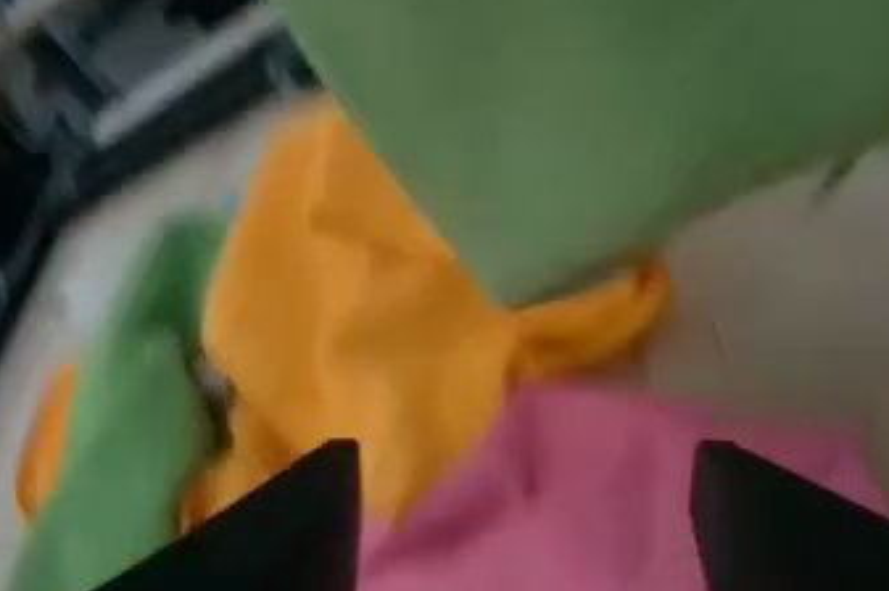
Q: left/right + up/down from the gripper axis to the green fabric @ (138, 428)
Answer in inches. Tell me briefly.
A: Move the gripper 6.3 in left and 4.6 in down.
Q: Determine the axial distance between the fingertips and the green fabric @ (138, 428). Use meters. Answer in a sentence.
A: In the gripper's forward direction, the gap from the tips to the green fabric @ (138, 428) measures 0.256 m.
